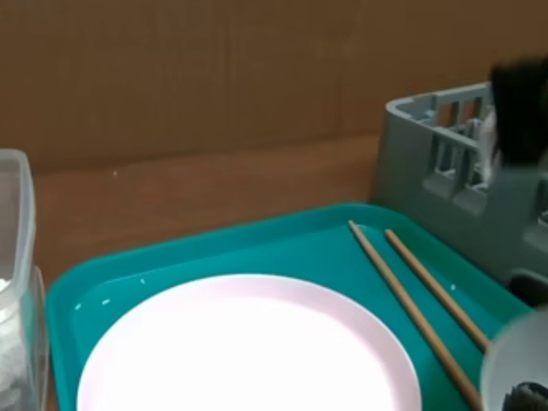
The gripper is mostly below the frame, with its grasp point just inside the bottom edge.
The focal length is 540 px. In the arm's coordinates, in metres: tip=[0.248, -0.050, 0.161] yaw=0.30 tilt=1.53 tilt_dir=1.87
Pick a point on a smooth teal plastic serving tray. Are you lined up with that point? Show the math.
Smooth teal plastic serving tray: pixel (301, 245)
Spot straight below the gripper: below the image
Offset right in the image ~ 0.044 m
Offset up in the image ~ 0.318 m
Image right, in the arm's axes = (cos(yaw), sin(yaw)) = (cos(0.30), sin(0.30)) = (0.955, 0.296)
Image up, in the arm's axes = (-sin(yaw), cos(yaw)) = (-0.296, 0.955)
Move = offset right * image right + offset up * image up = 0.044 * (0.955, 0.296) + 0.318 * (-0.296, 0.955) = (-0.052, 0.317) m
Goal = tip + move = (0.248, -0.050) + (-0.052, 0.317) = (0.196, 0.267) m
Length of the move = sqrt((-0.052)**2 + 0.317**2) = 0.321 m
Lined up (within 0.02 m)? 0.321 >= 0.02, so no
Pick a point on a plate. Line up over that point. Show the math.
Plate: pixel (250, 401)
Spot straight below the gripper: below the image
Offset right in the image ~ 0.002 m
Offset up in the image ~ 0.148 m
Image right, in the arm's axes = (cos(yaw), sin(yaw)) = (cos(0.30), sin(0.30)) = (0.955, 0.296)
Image up, in the arm's axes = (-sin(yaw), cos(yaw)) = (-0.296, 0.955)
Move = offset right * image right + offset up * image up = 0.002 * (0.955, 0.296) + 0.148 * (-0.296, 0.955) = (-0.042, 0.142) m
Goal = tip + move = (0.248, -0.050) + (-0.042, 0.142) = (0.206, 0.092) m
Length of the move = sqrt((-0.042)**2 + 0.142**2) = 0.148 m
Already lined up (within 0.02 m)? 0.148 >= 0.02, so no
